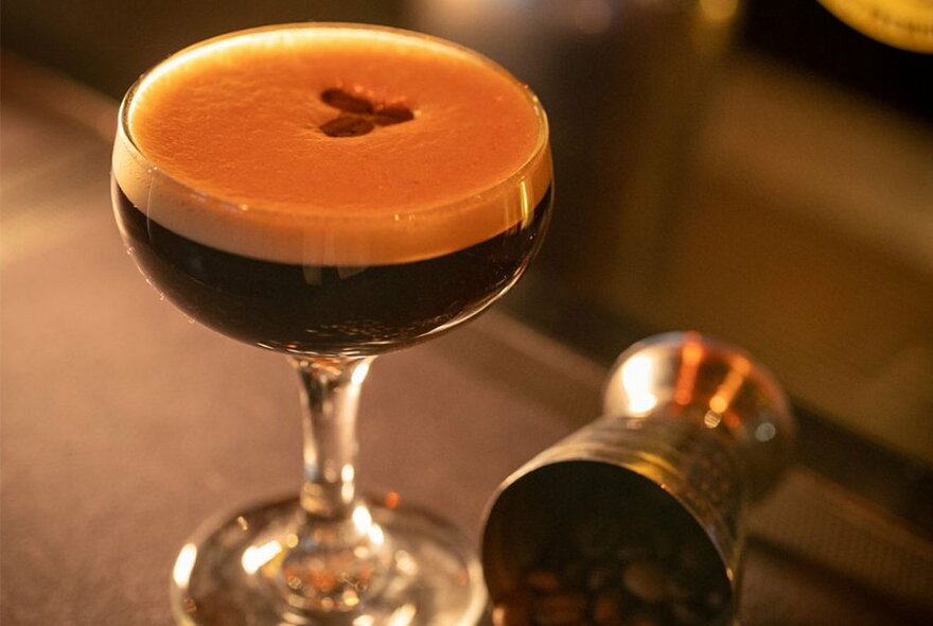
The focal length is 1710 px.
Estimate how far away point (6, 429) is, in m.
0.44
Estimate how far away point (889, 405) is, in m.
0.52
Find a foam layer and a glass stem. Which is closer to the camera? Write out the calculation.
Foam layer: pixel (311, 180), depth ≈ 33.5 cm
Glass stem: pixel (331, 433), depth ≈ 40.6 cm
Compare the depths: 33.5 < 40.6
Closer: foam layer
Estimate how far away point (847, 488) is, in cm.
45.2
